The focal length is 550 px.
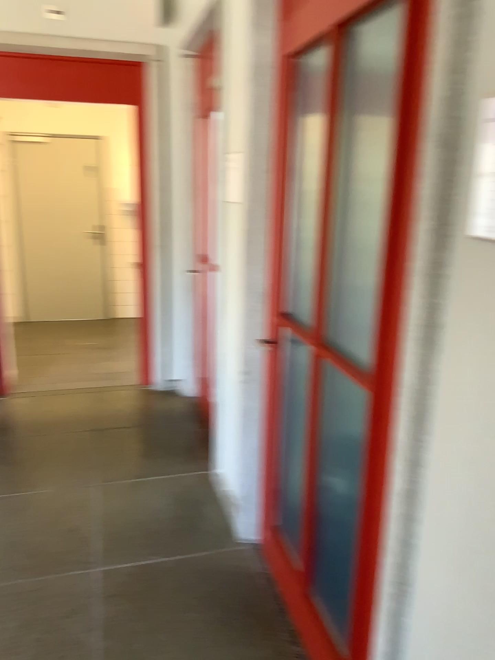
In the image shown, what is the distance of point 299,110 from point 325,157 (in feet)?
2.02

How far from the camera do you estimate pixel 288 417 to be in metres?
2.11

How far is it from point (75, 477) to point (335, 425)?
4.74 feet

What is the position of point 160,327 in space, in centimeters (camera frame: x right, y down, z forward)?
(-67, 4, 422)

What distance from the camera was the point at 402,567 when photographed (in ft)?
3.58

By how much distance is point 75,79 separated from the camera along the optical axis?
3713mm

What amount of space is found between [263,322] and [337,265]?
0.72 meters

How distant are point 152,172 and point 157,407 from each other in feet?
5.52

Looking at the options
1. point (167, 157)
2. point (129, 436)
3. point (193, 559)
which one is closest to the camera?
point (193, 559)

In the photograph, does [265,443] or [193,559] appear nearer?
[265,443]

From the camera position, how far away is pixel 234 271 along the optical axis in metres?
2.28

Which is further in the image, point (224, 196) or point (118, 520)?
point (118, 520)

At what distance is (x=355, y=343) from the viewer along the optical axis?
2.72 metres

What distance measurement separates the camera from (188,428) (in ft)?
11.9

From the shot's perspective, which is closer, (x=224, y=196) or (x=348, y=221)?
(x=224, y=196)

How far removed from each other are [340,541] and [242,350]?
0.93m

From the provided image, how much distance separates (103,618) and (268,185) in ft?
5.58

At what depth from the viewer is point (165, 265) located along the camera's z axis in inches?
162

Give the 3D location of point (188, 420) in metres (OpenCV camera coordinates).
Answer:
(-0.40, 0.67, 3.74)

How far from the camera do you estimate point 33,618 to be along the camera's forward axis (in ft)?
6.60

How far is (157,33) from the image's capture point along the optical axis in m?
3.74

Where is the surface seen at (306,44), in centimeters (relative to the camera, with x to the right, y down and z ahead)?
(20, -91, 179)

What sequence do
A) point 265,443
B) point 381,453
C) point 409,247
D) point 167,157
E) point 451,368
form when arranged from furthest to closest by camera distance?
point 167,157, point 265,443, point 381,453, point 409,247, point 451,368
